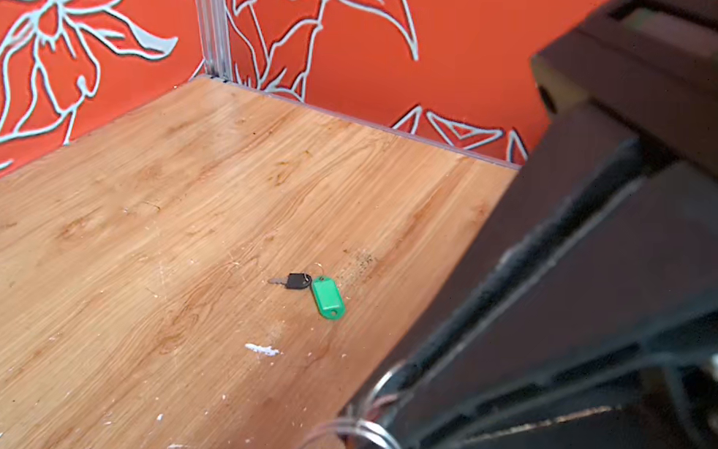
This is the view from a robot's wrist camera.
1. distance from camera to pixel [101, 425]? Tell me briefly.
The distance between the lens and pixel [101, 425] is 32.4 centimeters.
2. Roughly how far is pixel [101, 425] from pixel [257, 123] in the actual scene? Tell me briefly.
Taking depth into account, pixel [101, 425] and pixel [257, 123] are 46.0 centimeters apart.
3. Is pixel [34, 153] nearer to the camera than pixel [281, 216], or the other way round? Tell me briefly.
Between pixel [34, 153] and pixel [281, 216], the nearer to the camera turns out to be pixel [281, 216].
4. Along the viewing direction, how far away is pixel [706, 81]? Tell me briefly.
Looking through the camera, pixel [706, 81] is about 8.7 centimeters away.
